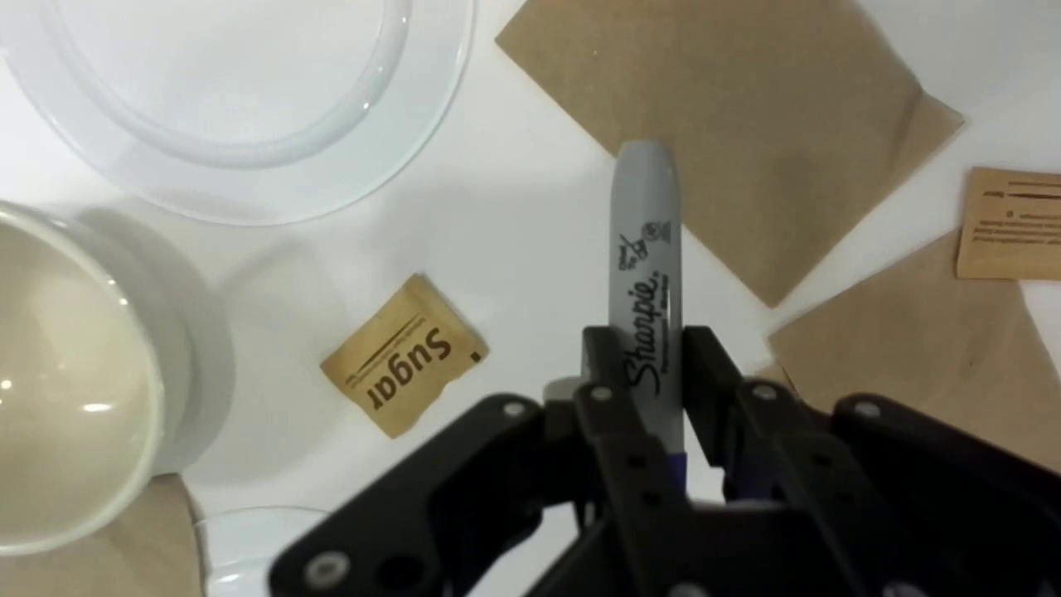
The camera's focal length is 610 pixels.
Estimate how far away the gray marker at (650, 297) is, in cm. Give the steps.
Actual size: about 1.9 cm
Endpoints: (609, 298), (680, 297)
Apparent size = sqrt((680 - 609)^2 + (298 - 297)^2) = 71 px
Distance from the camera = focal length * actual size / apparent size = 610 * 1.9 / 71 = 16.3 cm
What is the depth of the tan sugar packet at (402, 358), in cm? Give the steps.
Actual size: about 6.1 cm
Endpoints: (356, 403), (453, 311)
Apparent size = sqrt((453 - 356)^2 + (403 - 311)^2) = 134 px
Distance from the camera = focal length * actual size / apparent size = 610 * 6.1 / 134 = 27.8 cm
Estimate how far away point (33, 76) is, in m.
0.238
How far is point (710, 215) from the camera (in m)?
0.259
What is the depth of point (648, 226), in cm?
16.8
